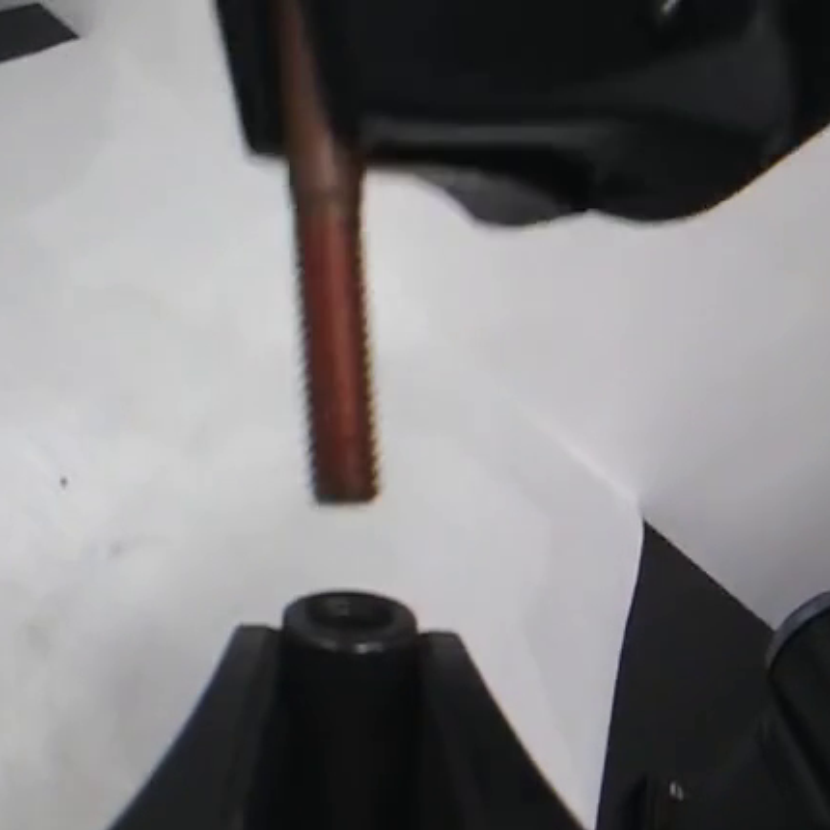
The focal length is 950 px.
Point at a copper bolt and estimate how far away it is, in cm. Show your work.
Location: (325, 172)
Opposite edges: (315, 61), (352, 502)
Span in the image = √((352 − 315)² + (502 − 61)²) = 443 px
Actual span ≈ 5.6 cm
Distance = focal length × actual span / span in the image = 950 × 5.6 / 443 = 12.0 cm
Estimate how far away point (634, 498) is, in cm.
63.2
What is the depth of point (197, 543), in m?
0.443
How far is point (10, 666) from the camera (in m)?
0.358
